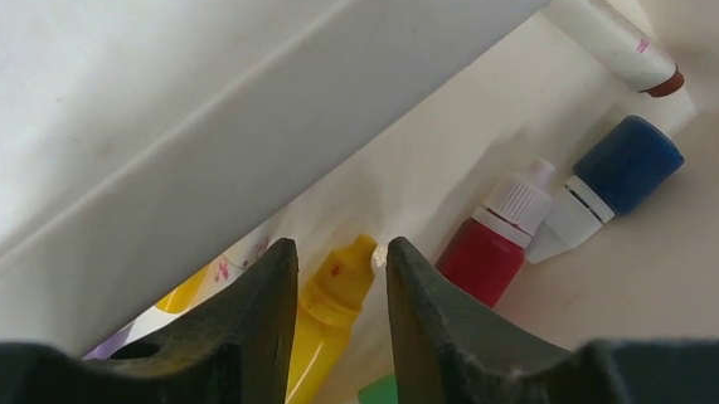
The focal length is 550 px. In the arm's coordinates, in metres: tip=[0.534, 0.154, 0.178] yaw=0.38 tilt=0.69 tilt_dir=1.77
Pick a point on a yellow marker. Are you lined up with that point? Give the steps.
Yellow marker: at (333, 293)
Going straight down, the gripper lands at: (337, 239)
Offset right in the picture ~ -0.002 m
Offset up in the picture ~ -0.011 m
Picture right, in the arm's axes = (cos(yaw), sin(yaw)) = (cos(0.38), sin(0.38)) = (0.929, 0.371)
Picture up, in the arm's axes = (-sin(yaw), cos(yaw)) = (-0.371, 0.929)
Move = offset right * picture right + offset up * picture up = -0.002 * (0.929, 0.371) + (-0.011) * (-0.371, 0.929) = (0.002, -0.011) m
Target = tip + move = (0.534, 0.154) + (0.002, -0.011) = (0.536, 0.143) m
Length of the move = sqrt(0.002**2 + (-0.011)**2) = 0.011 m
Lined up (within 0.02 m)? 0.011 < 0.02, so yes
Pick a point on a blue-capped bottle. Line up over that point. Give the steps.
Blue-capped bottle: at (626, 166)
Going straight down, the gripper lands at: (337, 239)
Offset right in the picture ~ 0.080 m
Offset up in the picture ~ 0.021 m
Picture right, in the arm's axes = (cos(yaw), sin(yaw)) = (cos(0.38), sin(0.38)) = (0.929, 0.371)
Picture up, in the arm's axes = (-sin(yaw), cos(yaw)) = (-0.371, 0.929)
Move = offset right * picture right + offset up * picture up = 0.080 * (0.929, 0.371) + 0.021 * (-0.371, 0.929) = (0.067, 0.049) m
Target = tip + move = (0.534, 0.154) + (0.067, 0.049) = (0.601, 0.203) m
Length of the move = sqrt(0.067**2 + 0.049**2) = 0.083 m
Lined up before moving (within 0.02 m)? 0.083 >= 0.02, so no
